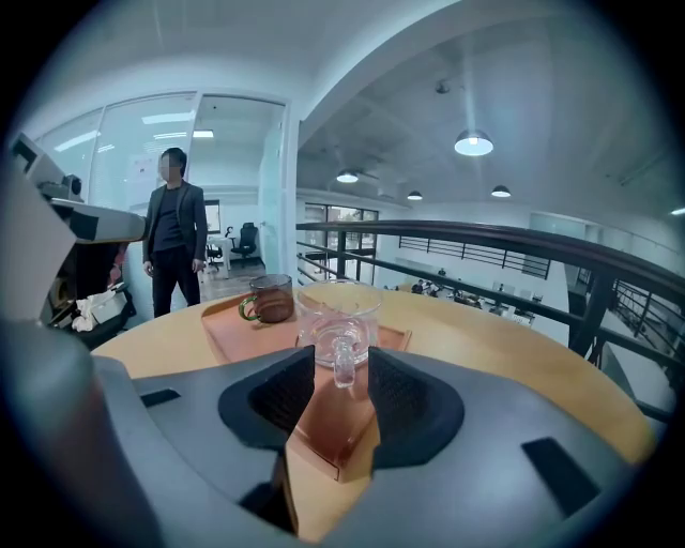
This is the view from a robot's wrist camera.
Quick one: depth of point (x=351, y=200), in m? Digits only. 5.18
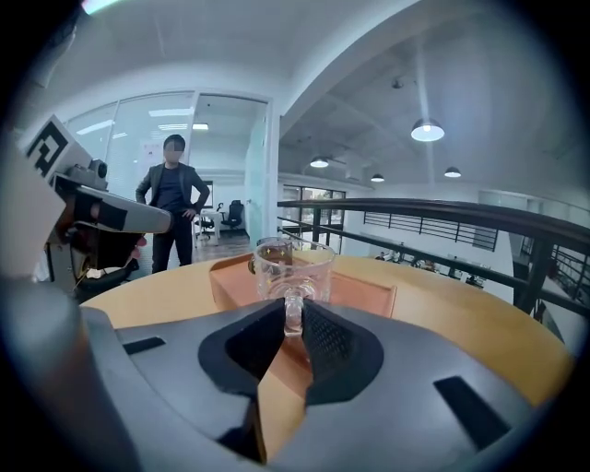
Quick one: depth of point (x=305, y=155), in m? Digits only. 4.56
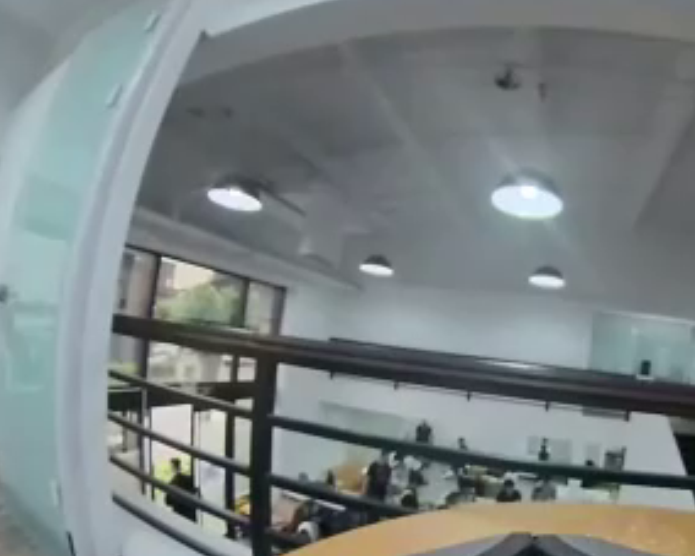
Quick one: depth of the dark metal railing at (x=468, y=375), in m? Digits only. 0.78
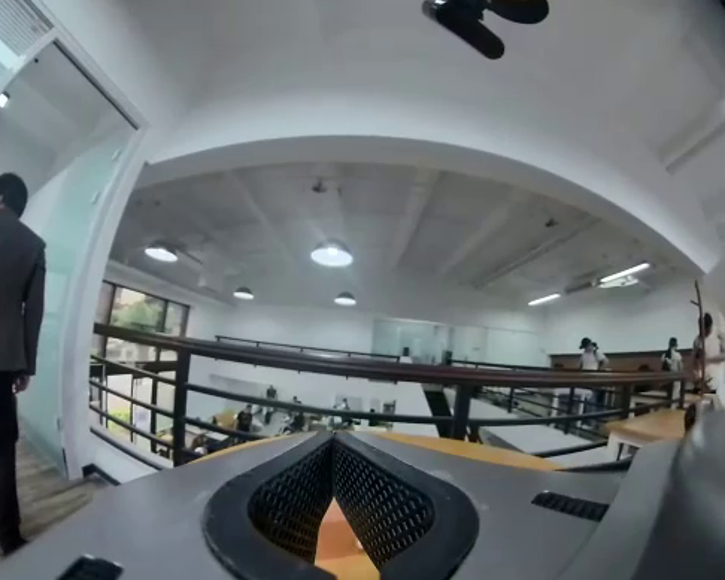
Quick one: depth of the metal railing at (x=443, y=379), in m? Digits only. 0.86
